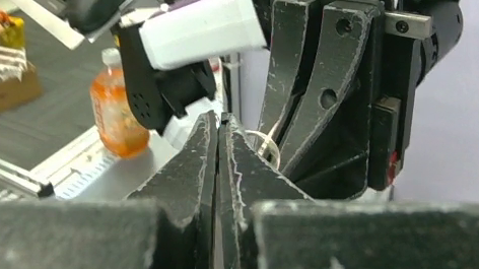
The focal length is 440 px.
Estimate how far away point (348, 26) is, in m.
0.20
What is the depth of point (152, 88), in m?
0.48
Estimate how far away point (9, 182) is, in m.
0.76
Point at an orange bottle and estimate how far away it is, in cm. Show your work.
Pixel: (123, 134)
Opposite edges: (101, 73), (132, 156)
Span in the image = √((132 - 101)² + (156 - 73)²) = 89 px
Real span ≈ 16.9 cm
Depth = focal length · real span / span in the image = 440 · 16.9 / 89 = 83.6 cm
